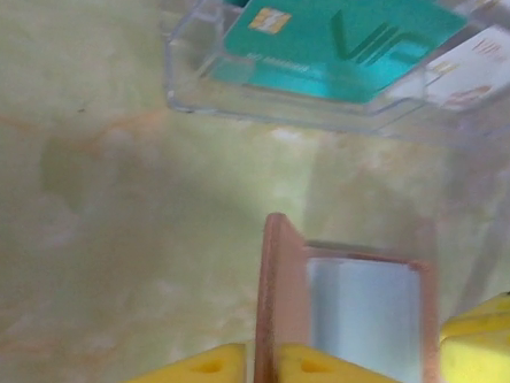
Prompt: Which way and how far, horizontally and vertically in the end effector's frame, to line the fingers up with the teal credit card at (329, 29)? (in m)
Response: You'd move 0.021 meters to the right and 0.048 meters up.

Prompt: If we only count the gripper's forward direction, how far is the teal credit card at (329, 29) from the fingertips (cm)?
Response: 8.6 centimeters or so.

